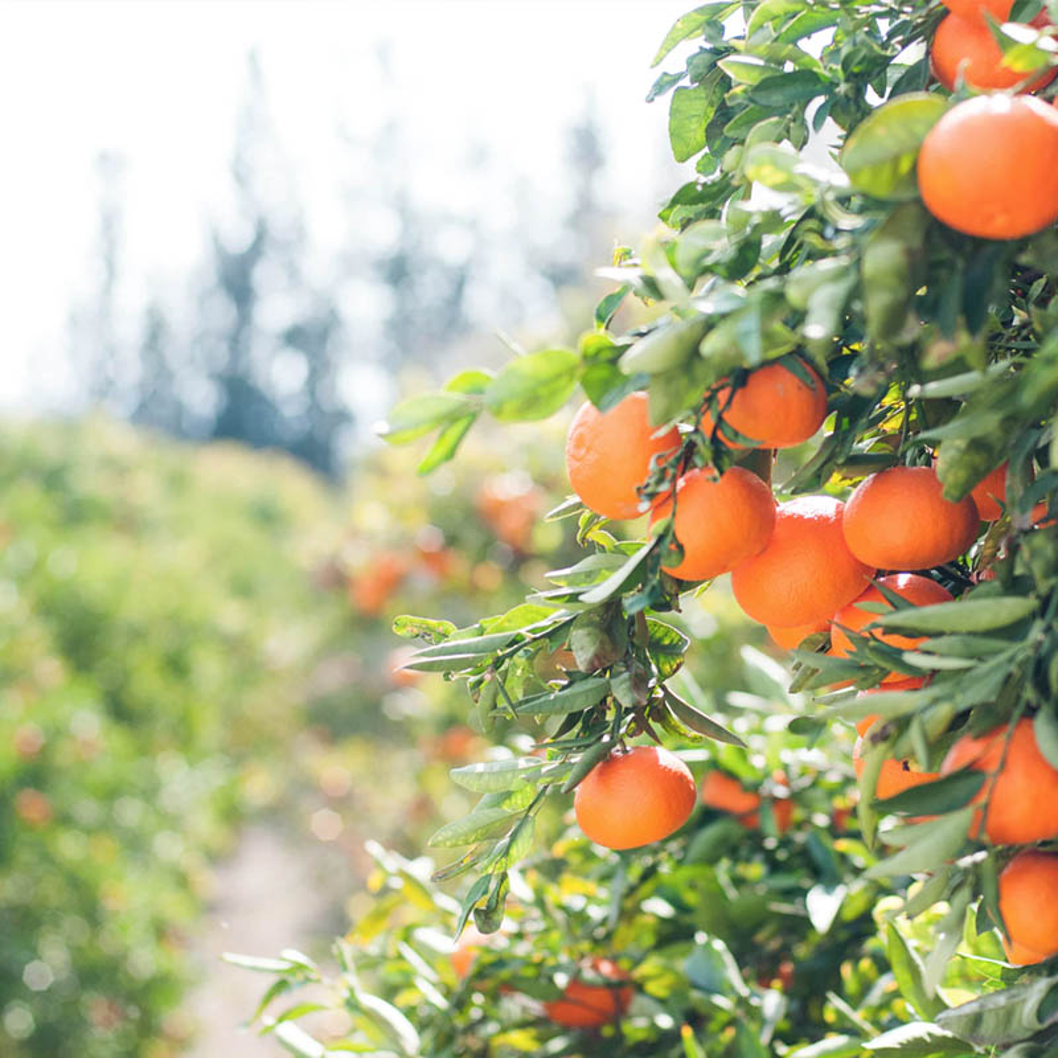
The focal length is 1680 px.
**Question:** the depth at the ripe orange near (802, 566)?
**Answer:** 80.6 centimeters

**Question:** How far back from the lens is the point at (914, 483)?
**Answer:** 77.6 centimeters

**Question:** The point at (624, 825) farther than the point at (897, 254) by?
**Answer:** 16.4 centimeters

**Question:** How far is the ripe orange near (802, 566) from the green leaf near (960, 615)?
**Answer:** 10.4 centimeters

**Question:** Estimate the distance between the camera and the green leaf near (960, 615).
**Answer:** 71.9 centimeters

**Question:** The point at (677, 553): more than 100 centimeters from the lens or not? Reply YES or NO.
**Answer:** NO

